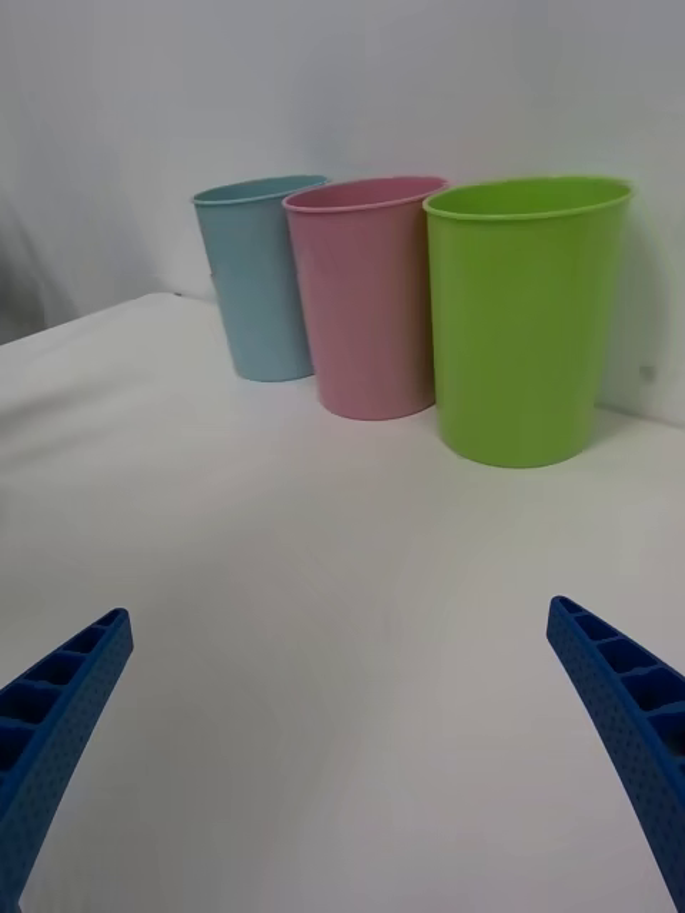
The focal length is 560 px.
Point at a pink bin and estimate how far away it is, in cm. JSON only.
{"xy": [363, 267], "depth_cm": 52.0}
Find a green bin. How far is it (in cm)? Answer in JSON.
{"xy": [521, 300], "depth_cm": 42.8}
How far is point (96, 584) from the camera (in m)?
0.449
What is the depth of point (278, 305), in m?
0.668
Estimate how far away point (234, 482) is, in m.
0.547
